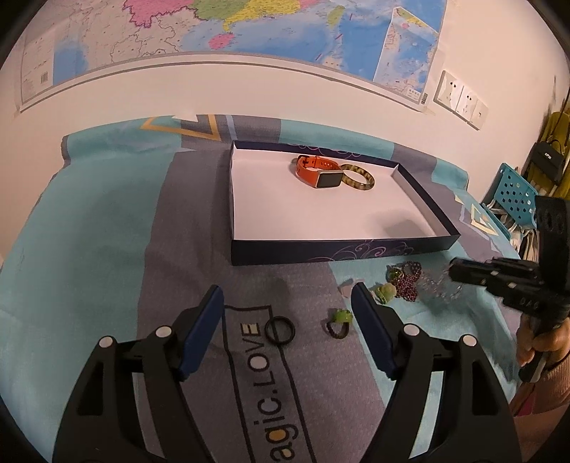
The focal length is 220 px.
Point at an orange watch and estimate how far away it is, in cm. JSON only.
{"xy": [329, 174], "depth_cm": 27.4}
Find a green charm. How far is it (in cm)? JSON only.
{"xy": [343, 315], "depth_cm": 15.7}
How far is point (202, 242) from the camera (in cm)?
18.9
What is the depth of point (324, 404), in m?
0.111
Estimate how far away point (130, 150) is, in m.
0.291
